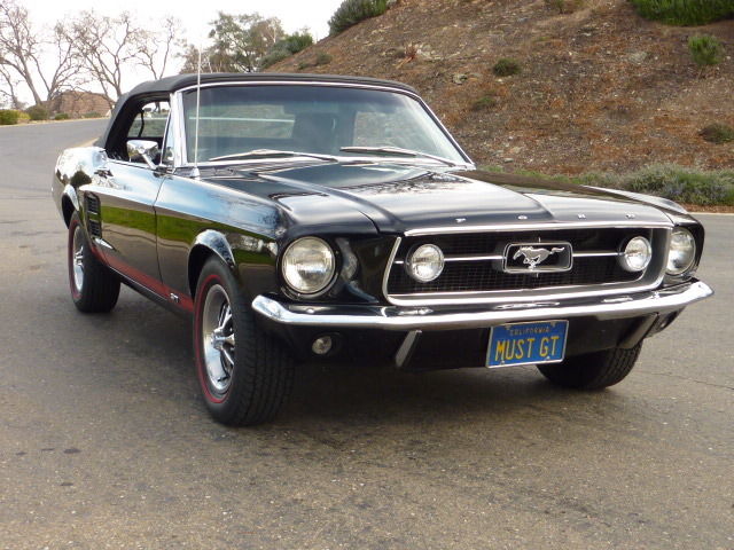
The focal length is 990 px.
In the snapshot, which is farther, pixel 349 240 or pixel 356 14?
pixel 356 14

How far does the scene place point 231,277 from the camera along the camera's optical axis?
3959 mm

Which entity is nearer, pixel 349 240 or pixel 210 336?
pixel 349 240

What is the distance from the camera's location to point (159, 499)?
3.37 meters

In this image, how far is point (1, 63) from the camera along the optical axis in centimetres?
7462

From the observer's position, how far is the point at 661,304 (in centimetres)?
414

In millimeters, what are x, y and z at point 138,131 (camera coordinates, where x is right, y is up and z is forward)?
(-1487, 935, 6414)

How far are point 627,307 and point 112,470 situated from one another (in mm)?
2120

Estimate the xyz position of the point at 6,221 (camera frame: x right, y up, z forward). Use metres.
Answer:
(-4.41, 0.65, 12.07)

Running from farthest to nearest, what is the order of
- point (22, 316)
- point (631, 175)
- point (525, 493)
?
point (631, 175) → point (22, 316) → point (525, 493)

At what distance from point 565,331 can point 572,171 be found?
57.5 feet

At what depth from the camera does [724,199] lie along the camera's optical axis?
1602cm

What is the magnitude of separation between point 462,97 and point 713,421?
23.2m

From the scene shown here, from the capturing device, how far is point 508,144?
23609mm

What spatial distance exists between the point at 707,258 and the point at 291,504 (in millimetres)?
7370

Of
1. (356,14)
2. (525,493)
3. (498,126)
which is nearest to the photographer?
(525,493)

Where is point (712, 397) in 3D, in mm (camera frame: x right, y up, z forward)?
(1674, -591, 4777)

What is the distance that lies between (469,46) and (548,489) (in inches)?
1081

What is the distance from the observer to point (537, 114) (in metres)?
24.9

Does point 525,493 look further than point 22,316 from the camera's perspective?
No

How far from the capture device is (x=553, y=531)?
10.3 ft

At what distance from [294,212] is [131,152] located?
1879mm

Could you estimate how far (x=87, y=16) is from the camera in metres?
76.4
